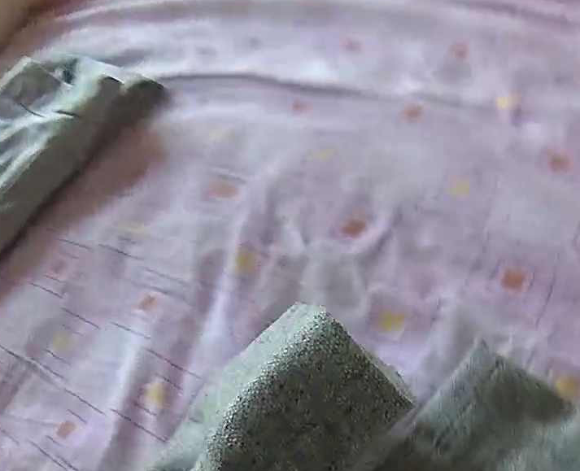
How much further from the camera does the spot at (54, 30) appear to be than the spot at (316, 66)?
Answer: I'd say 23.9 cm.
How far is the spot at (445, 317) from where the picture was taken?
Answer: 26.0 cm, roughly.
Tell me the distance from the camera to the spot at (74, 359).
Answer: Maybe 31.7 cm.
